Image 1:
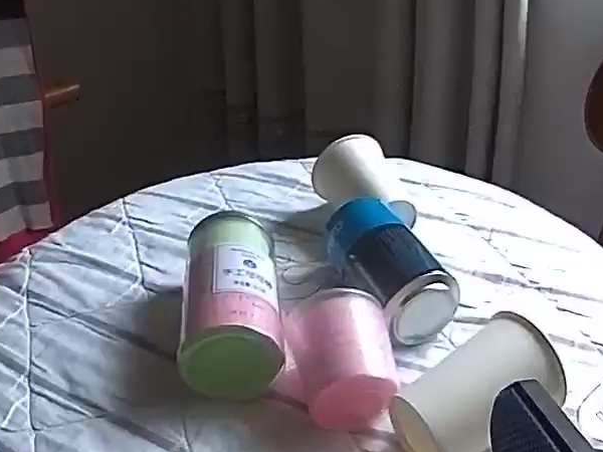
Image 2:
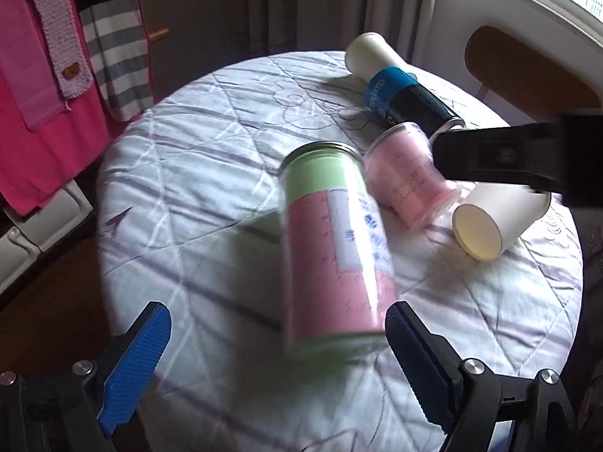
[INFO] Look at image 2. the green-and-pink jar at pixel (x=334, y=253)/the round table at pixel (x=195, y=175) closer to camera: green-and-pink jar
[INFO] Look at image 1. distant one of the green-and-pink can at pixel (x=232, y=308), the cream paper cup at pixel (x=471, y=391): green-and-pink can
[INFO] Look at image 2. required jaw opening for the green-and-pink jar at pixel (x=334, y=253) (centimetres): 5.9
